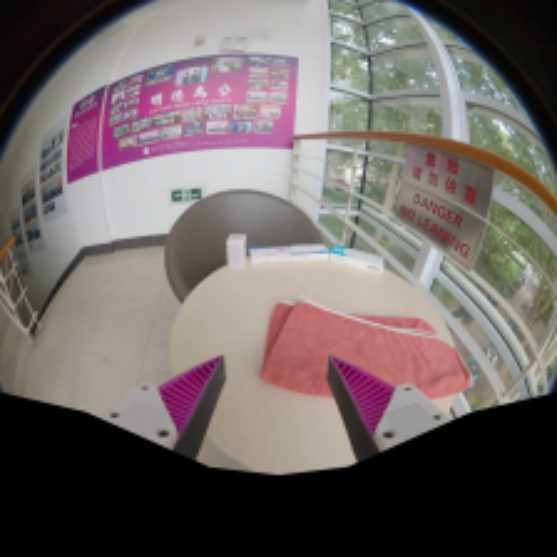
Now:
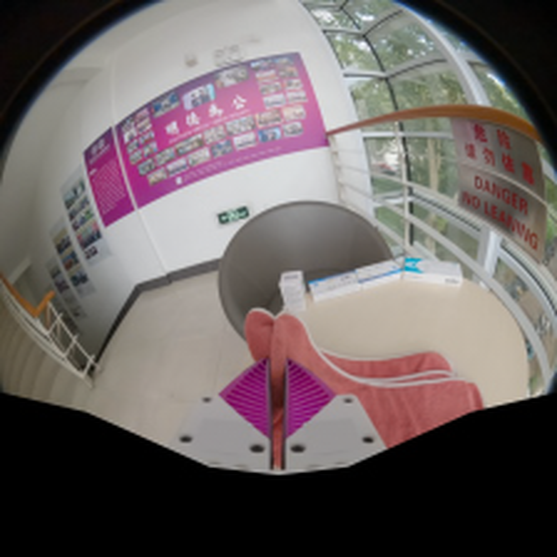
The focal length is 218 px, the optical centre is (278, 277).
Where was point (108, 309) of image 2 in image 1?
[52, 269]
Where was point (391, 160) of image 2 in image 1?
[349, 176]
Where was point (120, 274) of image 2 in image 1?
[70, 235]
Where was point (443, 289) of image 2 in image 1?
[364, 272]
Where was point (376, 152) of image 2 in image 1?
[338, 167]
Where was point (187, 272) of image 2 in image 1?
[131, 243]
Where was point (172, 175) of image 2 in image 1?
[142, 144]
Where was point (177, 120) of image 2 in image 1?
[164, 93]
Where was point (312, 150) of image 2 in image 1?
[275, 149]
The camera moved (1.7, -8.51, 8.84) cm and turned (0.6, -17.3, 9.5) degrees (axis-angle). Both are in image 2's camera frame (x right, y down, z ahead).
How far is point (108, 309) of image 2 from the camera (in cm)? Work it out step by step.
Match in image 1: (52, 269)
Lens distortion: too large to triangulate
Depth ~ 277.3 cm
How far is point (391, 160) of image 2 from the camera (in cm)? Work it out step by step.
Match in image 1: (349, 176)
Lens distortion: too large to triangulate
Depth ~ 192.6 cm
